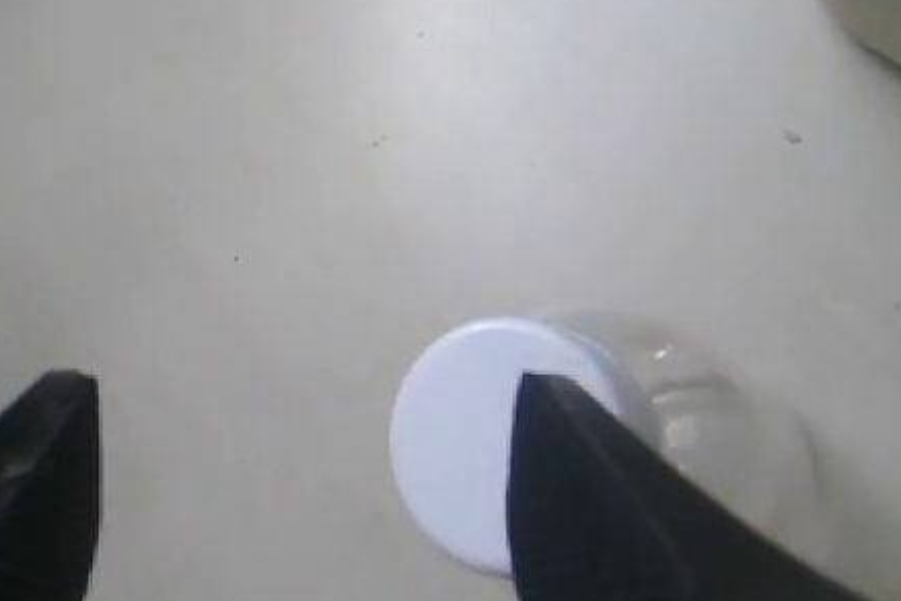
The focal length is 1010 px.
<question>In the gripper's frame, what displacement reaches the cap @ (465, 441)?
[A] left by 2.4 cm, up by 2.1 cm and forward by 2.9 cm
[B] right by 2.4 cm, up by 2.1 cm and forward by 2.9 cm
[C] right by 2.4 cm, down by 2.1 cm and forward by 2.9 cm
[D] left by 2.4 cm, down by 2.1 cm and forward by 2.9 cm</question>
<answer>[C] right by 2.4 cm, down by 2.1 cm and forward by 2.9 cm</answer>
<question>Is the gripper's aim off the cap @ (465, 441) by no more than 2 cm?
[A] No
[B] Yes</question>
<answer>[A] No</answer>
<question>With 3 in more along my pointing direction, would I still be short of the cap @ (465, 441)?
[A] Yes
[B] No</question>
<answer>[B] No</answer>
